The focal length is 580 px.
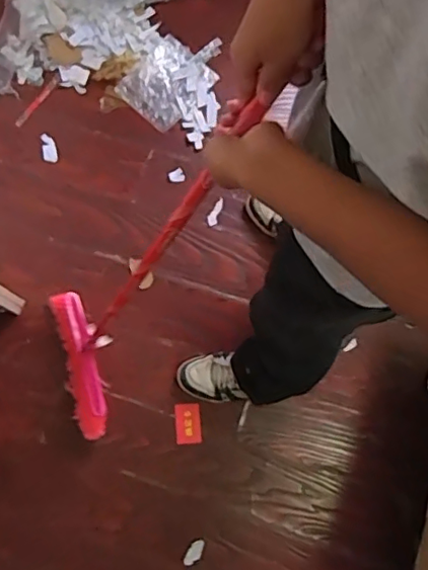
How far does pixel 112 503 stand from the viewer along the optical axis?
1264mm

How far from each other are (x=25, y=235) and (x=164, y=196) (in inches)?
13.58

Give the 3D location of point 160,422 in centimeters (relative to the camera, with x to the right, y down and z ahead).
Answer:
(-12.5, 30.6, 131.5)

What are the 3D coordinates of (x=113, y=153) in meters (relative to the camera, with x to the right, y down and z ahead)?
(-0.253, -0.327, 1.409)

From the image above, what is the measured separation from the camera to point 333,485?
1.318 meters

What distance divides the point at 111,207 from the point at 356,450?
791 mm

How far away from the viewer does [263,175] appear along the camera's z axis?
47.4 cm

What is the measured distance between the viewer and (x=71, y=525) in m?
1.257

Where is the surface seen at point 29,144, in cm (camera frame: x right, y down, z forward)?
(-46.2, -35.3, 140.9)

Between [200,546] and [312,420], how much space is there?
0.365m

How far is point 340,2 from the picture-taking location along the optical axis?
388 millimetres

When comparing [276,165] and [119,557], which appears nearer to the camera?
[276,165]

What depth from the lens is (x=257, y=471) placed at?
1.320 metres

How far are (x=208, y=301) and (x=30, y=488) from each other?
22.46 inches

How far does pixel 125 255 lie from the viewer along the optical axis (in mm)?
1381

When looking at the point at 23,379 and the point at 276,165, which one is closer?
the point at 276,165

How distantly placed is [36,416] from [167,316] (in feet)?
1.215

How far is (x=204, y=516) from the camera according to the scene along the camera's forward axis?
1.295 meters

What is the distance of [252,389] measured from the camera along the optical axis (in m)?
1.172

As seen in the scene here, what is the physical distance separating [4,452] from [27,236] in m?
0.490
